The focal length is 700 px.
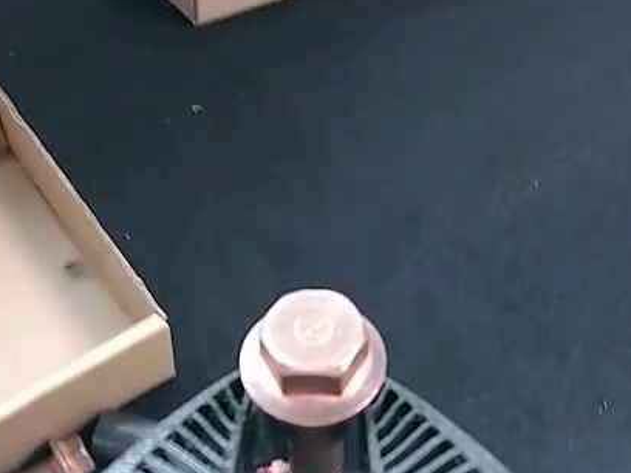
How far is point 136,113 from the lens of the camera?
0.366 meters

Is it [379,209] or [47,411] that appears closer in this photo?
[47,411]

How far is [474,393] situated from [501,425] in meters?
0.018

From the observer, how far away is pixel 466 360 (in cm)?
31.0

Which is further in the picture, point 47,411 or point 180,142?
point 180,142

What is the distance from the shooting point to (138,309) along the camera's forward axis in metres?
0.270

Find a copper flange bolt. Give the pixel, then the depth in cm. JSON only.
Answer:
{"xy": [311, 347], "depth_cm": 10.6}

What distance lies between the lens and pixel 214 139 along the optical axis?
36.5cm

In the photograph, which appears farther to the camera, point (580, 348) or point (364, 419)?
point (580, 348)

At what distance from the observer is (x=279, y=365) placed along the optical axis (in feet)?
0.344

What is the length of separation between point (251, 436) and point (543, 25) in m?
0.450

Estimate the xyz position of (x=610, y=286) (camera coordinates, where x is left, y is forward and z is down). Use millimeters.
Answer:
(-150, 349, 26)

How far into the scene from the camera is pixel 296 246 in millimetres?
333

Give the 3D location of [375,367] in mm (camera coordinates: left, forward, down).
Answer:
(-9, 111, 21)

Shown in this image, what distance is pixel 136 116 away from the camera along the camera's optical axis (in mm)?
365

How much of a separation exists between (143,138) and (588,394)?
9.63 inches

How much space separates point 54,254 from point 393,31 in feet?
0.842

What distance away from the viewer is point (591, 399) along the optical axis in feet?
1.009
